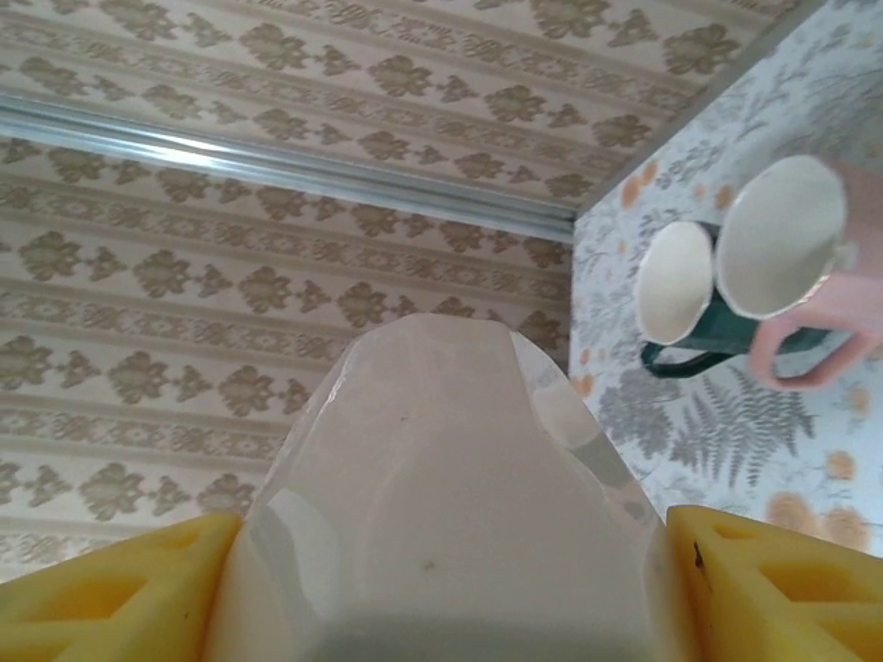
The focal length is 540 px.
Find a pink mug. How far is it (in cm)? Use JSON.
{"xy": [798, 261], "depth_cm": 29.3}
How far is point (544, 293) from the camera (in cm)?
84.6
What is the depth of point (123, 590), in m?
0.07
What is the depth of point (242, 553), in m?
0.08
